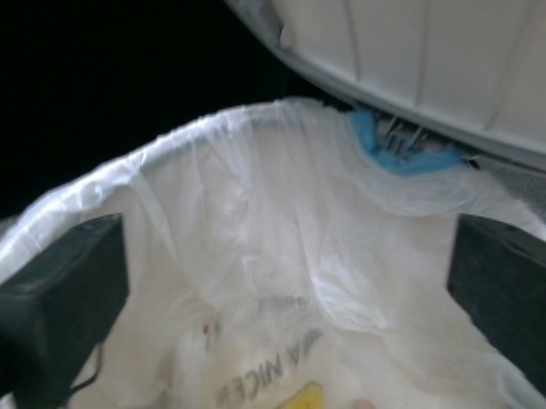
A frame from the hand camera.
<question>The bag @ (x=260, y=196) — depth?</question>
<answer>About 9.9 inches from the camera.</answer>
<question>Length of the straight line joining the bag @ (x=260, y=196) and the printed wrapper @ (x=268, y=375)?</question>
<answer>Looks like 4.5 inches.</answer>
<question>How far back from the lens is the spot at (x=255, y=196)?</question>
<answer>Roughly 9.9 inches from the viewpoint.</answer>
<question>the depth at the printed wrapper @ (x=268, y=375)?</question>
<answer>The camera is 9.0 inches from the printed wrapper @ (x=268, y=375).</answer>
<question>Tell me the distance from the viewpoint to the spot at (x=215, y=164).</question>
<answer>The camera is 8.7 inches from the spot at (x=215, y=164).</answer>
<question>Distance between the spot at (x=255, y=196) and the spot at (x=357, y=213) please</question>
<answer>My estimate is 2.7 inches.</answer>
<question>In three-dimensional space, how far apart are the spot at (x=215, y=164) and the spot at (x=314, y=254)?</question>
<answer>roughly 3.9 inches</answer>
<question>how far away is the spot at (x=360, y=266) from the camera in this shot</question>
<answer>Roughly 9.8 inches from the viewpoint.</answer>
